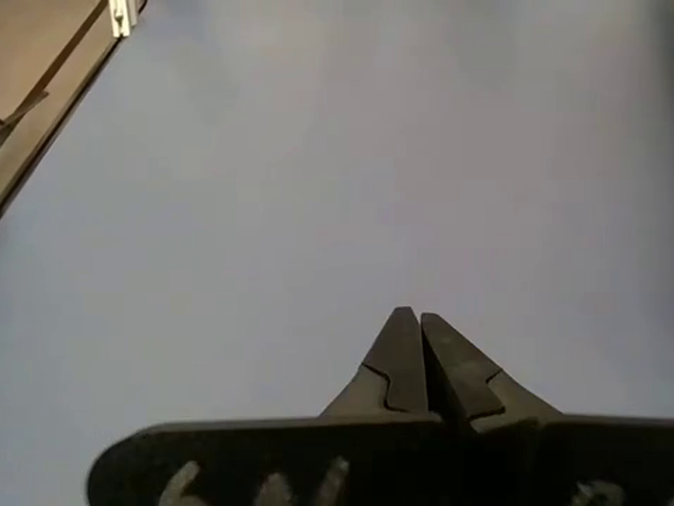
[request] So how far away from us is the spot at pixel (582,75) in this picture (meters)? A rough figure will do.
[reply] 0.32 m
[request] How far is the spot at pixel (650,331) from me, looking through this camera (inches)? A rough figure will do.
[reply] 8 in
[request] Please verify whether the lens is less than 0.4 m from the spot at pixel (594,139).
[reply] yes
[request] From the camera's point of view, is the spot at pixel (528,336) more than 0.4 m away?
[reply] no
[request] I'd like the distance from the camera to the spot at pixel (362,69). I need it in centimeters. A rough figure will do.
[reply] 38 cm
